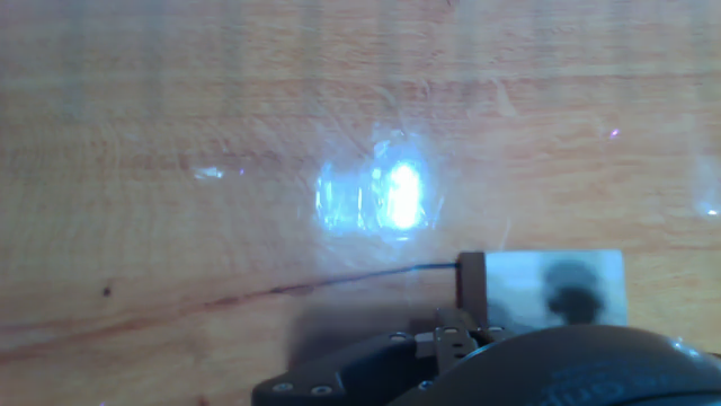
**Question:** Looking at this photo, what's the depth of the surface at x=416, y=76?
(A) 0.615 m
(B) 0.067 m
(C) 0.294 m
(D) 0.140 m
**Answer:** C

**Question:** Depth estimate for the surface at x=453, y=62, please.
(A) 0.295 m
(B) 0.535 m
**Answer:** A

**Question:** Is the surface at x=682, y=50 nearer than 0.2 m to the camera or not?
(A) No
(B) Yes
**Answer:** A

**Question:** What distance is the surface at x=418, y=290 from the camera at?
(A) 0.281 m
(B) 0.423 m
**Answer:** A

